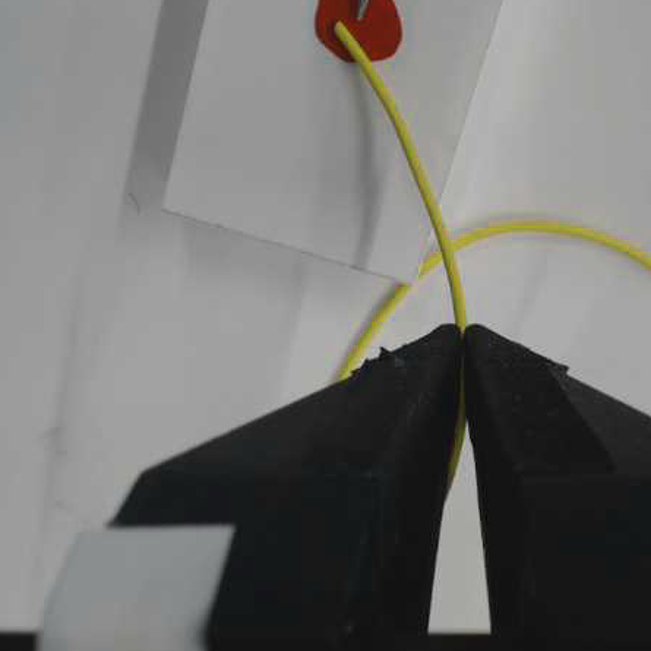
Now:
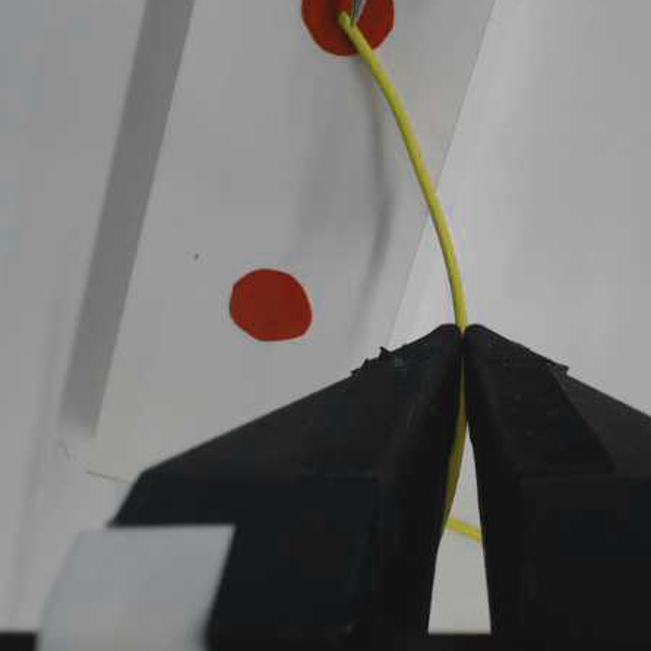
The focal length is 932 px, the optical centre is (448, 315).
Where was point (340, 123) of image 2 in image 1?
out of view
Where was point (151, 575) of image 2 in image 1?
on the gripper
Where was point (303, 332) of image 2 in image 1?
[391, 54]
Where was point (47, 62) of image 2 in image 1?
out of view
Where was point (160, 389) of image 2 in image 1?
[240, 117]
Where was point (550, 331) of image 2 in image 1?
[643, 81]
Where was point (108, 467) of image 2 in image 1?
[185, 204]
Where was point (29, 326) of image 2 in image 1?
[100, 66]
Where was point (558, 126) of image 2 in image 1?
out of view
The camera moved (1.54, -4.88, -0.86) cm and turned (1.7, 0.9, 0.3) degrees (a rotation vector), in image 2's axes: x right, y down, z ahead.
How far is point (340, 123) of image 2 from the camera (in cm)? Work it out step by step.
Same point in image 1: out of view, so can't triangulate
Depth: about 18.0 cm
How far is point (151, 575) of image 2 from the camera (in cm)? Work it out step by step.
Same point in image 1: it moves with the camera, so can't triangulate
Depth: about 6.6 cm
